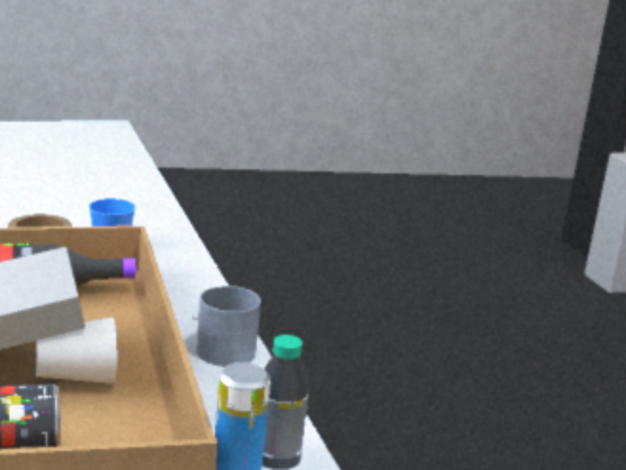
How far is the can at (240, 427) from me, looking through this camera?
The can at (240, 427) sits about 1055mm away.

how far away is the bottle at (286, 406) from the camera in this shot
Roughly 1109mm from the viewpoint.

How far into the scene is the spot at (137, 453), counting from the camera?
Maybe 1021mm.

